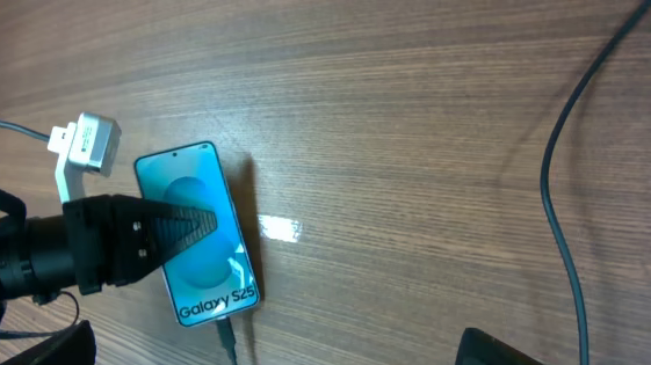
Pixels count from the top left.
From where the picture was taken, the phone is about 301mm away.
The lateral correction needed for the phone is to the left.
